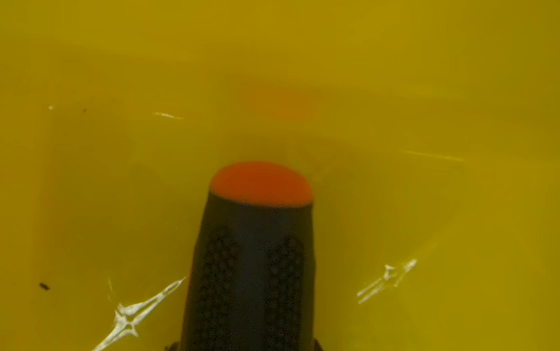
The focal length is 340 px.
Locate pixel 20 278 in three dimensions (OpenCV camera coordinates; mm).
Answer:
(-73, 27, 88)

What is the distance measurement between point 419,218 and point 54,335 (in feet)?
0.35

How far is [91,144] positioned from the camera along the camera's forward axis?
0.08m

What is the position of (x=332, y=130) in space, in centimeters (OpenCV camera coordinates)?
(1.3, -1.1, 8.9)

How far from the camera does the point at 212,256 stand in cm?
7.2

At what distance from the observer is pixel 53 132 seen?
0.271 feet

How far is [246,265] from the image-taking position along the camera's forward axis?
0.229 ft

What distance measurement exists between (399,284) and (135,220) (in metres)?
0.08

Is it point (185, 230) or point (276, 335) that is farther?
point (185, 230)

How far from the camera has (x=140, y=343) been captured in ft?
0.31

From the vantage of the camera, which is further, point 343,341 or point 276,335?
point 343,341

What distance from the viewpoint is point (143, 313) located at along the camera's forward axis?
9.5 centimetres

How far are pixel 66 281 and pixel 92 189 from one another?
2.6 cm

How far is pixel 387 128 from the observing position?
0.296 ft

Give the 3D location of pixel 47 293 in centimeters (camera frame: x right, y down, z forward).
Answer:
(-6.6, 3.1, 9.0)

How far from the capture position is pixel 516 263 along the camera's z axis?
99 millimetres

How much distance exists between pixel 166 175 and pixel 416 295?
7.6 centimetres

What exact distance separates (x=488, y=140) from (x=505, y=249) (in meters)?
0.03

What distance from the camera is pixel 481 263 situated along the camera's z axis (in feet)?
0.32

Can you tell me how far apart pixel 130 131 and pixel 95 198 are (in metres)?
0.02
